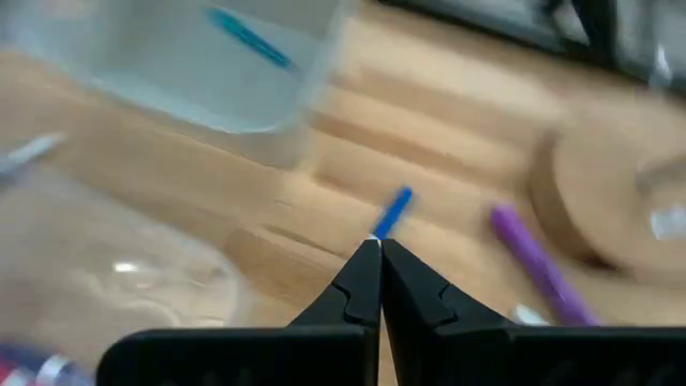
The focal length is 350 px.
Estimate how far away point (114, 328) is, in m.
0.237
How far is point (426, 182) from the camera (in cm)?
27.7
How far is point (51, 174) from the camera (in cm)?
26.4
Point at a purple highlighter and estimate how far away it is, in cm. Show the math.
Pixel: (575, 315)
Edge pixels: (531, 277), (552, 260)
Size in pixels = sqrt((552 - 531)^2 + (277 - 260)^2) = 27 px
Physical size: about 1.9 cm
Depth = focal length * physical size / size in pixels = 350 * 1.9 / 27 = 24.6 cm
